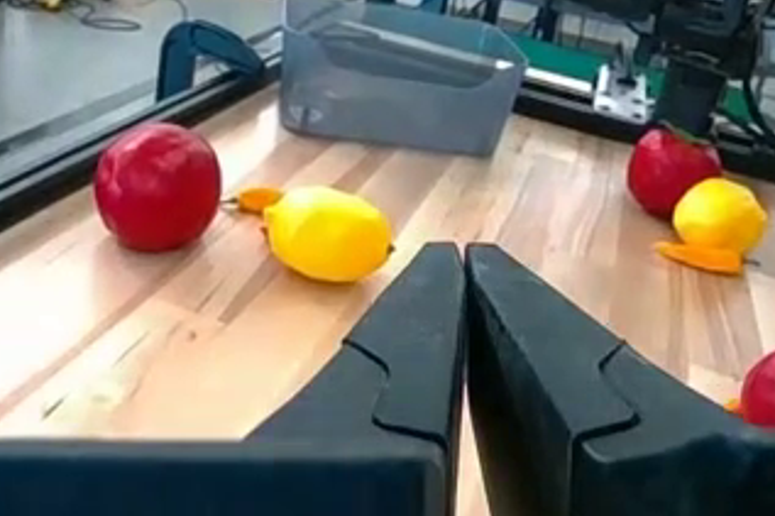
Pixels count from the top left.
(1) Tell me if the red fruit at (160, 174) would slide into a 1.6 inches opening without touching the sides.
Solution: No.
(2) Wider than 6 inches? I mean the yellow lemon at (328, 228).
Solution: No.
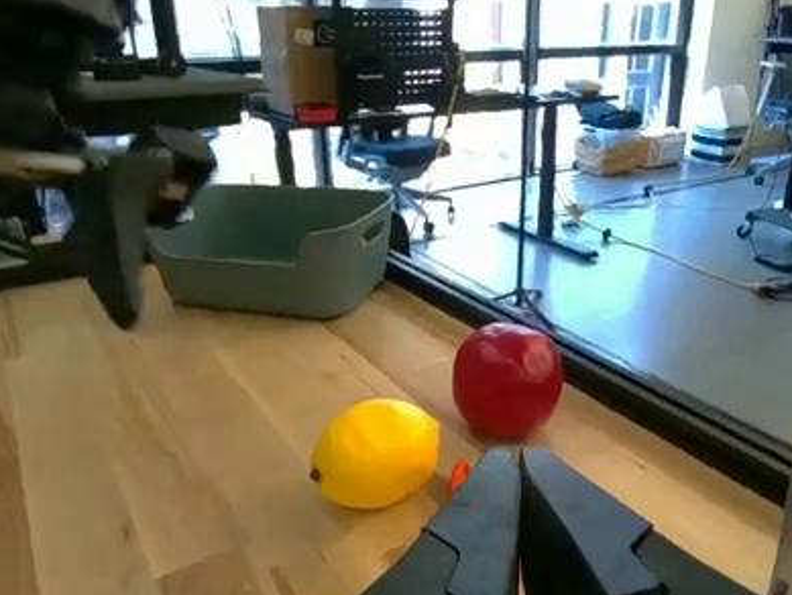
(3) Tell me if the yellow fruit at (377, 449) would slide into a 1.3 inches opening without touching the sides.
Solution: No.
